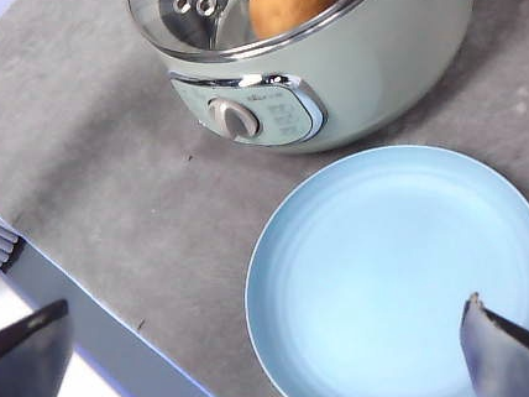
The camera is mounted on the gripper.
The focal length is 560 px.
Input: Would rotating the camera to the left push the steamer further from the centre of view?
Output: yes
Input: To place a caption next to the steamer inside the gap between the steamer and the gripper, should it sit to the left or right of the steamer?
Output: left
